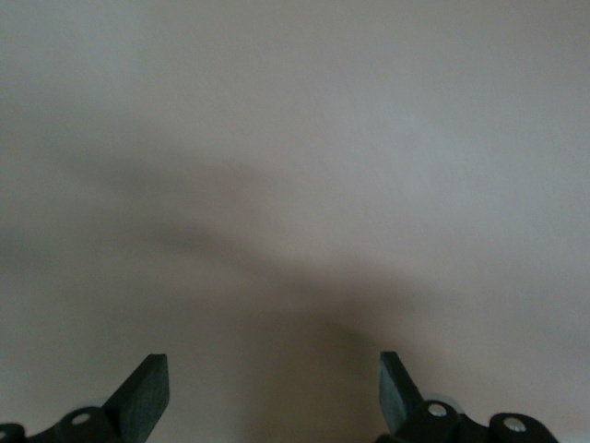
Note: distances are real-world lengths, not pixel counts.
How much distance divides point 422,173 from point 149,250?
9.72 inches

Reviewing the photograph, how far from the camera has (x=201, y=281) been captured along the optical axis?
32.1cm

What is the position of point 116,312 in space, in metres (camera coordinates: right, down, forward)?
(-0.165, 0.079, 0.324)

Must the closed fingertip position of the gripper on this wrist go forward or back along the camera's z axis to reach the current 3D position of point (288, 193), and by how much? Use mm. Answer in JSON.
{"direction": "forward", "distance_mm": 143}

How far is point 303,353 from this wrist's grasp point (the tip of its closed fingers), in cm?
18.9

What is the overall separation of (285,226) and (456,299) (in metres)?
0.177

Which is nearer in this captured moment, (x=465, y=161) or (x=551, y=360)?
(x=465, y=161)

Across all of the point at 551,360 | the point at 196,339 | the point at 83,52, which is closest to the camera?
the point at 83,52

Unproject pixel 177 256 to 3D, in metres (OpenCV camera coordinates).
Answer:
(-0.106, 0.027, 0.315)

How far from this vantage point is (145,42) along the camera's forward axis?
27.5cm

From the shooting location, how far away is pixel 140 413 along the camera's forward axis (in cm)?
12.4

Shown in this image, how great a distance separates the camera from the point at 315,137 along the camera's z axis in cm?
29.7

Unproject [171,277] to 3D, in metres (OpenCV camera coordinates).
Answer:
(-0.113, 0.046, 0.319)

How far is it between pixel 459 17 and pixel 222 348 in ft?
1.145

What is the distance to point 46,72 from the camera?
27.6 centimetres

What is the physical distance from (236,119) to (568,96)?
27.9 cm

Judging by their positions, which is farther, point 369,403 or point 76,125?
point 369,403

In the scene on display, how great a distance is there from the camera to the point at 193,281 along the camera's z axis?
1.052 ft

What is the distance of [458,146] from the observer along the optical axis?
0.304 m

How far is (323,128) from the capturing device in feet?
0.971

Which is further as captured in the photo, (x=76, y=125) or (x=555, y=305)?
(x=555, y=305)

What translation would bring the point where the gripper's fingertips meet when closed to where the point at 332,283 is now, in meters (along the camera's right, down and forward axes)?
(0.042, -0.009, 0.163)

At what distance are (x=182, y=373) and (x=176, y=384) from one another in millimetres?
14

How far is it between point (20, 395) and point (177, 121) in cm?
30.1

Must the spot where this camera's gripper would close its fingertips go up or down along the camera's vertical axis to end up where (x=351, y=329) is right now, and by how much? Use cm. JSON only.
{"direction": "down", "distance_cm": 3.6}

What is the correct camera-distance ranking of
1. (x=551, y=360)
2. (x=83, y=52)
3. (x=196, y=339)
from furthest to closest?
1. (x=551, y=360)
2. (x=196, y=339)
3. (x=83, y=52)

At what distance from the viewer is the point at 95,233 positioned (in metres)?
0.307
